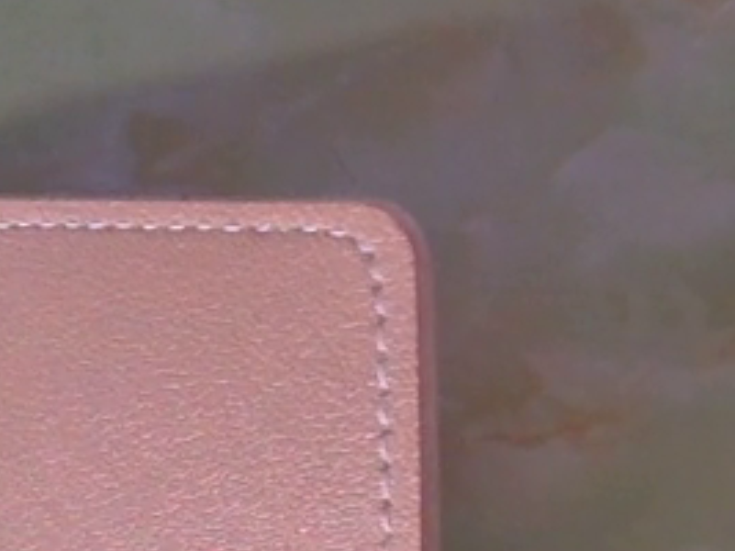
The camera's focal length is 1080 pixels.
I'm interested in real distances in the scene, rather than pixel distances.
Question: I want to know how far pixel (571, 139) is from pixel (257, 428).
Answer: 1.7 inches.

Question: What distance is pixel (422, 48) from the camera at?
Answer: 4.5 inches.

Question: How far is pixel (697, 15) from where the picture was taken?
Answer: 4.2 inches.

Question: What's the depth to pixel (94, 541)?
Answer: 4.3 inches.

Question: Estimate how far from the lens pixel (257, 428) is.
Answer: 4.0 inches.

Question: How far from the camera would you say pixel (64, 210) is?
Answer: 4.4 inches.

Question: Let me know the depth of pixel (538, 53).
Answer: 4.4 inches.

